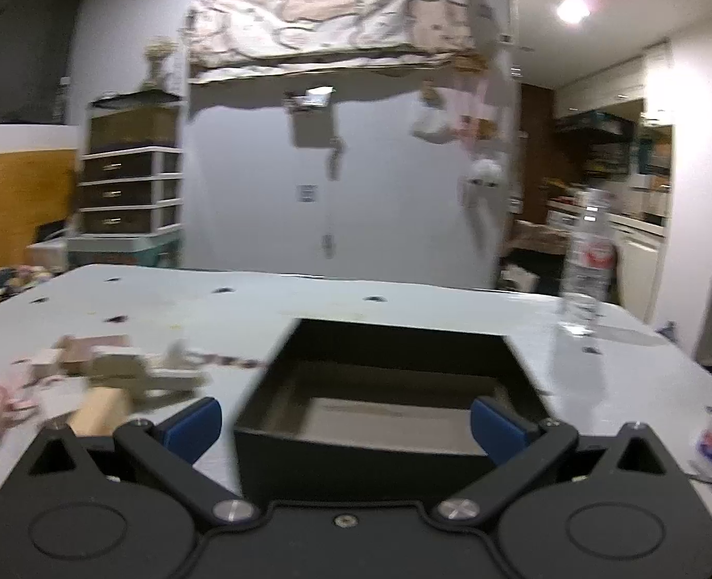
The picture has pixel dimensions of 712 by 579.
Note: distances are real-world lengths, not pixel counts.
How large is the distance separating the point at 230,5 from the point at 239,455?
1444 mm

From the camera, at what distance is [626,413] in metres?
0.317

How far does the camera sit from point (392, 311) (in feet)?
1.907

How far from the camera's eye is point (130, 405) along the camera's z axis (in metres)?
0.293

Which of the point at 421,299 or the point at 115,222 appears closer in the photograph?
the point at 421,299

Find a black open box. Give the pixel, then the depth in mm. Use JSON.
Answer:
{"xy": [382, 384], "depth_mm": 355}

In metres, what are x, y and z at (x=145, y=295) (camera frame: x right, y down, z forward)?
(-0.350, 0.007, 0.574)

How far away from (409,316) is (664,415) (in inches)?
14.89

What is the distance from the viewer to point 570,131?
8.777 ft

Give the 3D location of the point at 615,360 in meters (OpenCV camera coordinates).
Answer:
(0.357, 0.094, 0.436)

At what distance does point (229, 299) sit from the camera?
584mm

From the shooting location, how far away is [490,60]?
1055 millimetres

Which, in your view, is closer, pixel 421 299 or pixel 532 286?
pixel 421 299

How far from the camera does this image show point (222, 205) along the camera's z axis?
1278 mm

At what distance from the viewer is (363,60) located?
1.071m

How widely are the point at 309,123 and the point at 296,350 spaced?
1034mm

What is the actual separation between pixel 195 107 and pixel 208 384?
1192mm

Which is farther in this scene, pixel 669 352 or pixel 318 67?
pixel 318 67

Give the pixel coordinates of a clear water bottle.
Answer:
[586,267]
